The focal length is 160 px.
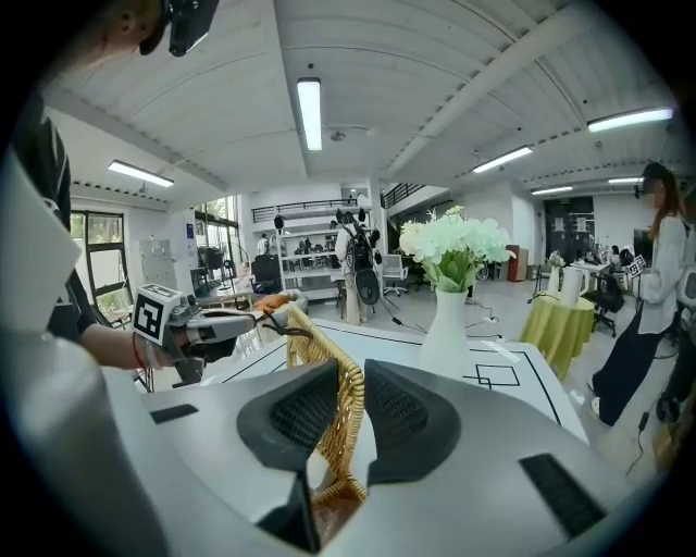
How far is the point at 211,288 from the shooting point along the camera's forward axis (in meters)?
4.241

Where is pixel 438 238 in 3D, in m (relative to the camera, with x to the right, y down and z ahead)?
(0.124, -0.059, 0.214)

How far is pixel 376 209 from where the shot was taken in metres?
3.540

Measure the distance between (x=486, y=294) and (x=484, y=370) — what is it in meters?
3.602

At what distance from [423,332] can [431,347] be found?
192.5 centimetres

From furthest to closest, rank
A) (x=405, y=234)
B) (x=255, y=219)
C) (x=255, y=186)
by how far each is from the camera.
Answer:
(x=255, y=219) > (x=255, y=186) > (x=405, y=234)

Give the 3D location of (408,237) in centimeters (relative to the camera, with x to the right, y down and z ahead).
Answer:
(10.6, -7.8, 29.1)

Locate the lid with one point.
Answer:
(315, 350)

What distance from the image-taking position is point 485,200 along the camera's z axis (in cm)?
357.4

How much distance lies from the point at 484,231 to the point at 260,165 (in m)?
3.836

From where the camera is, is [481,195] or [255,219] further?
[255,219]

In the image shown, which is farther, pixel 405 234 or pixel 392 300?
pixel 392 300

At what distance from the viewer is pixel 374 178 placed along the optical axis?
3455 millimetres

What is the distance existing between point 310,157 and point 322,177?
64.6cm

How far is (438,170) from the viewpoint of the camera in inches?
130.39

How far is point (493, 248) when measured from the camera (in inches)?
6.66

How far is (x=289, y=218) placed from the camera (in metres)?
3.140

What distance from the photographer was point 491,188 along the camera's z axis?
130.23 inches
